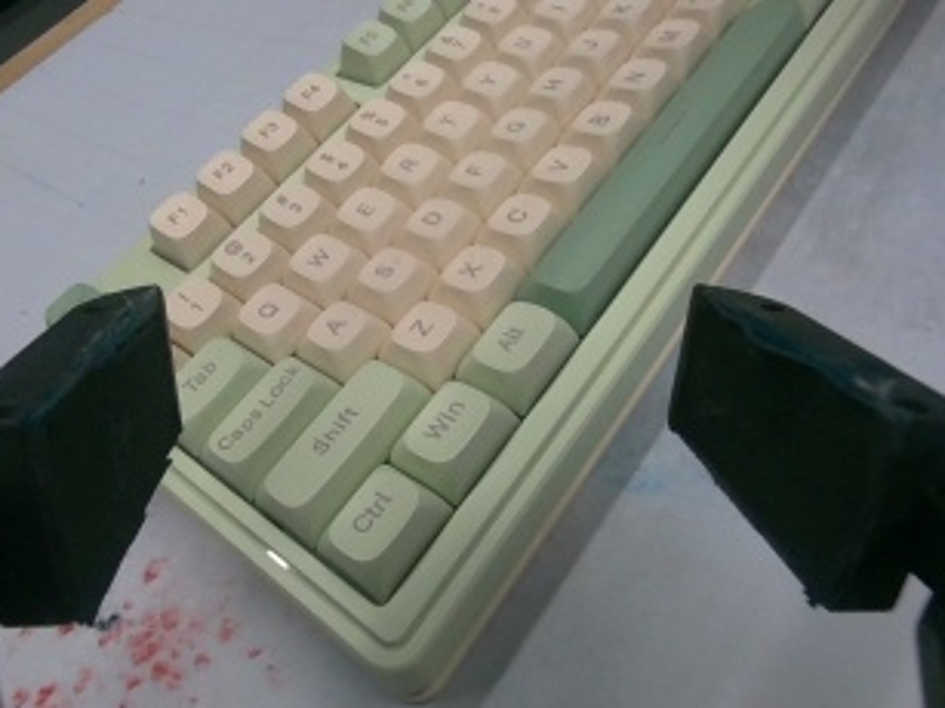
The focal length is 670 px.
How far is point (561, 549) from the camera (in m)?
0.142
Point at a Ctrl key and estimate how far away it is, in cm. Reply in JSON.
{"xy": [389, 521], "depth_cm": 12.6}
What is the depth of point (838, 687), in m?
0.115
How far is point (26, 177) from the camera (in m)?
0.309
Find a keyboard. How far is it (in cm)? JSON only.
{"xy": [429, 253], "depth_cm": 16.3}
